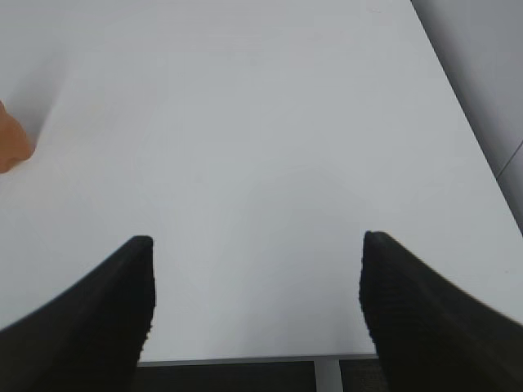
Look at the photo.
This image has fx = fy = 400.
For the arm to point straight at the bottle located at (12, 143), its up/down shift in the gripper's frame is 7 centimeters down.
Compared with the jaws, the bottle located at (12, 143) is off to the left.
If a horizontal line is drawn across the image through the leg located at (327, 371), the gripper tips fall above it.
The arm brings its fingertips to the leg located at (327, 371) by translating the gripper 6 centimeters to the right, 24 centimeters down and 16 centimeters forward.
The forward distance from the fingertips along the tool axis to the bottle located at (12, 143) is 31 centimeters.
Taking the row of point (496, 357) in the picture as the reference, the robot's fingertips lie above it.
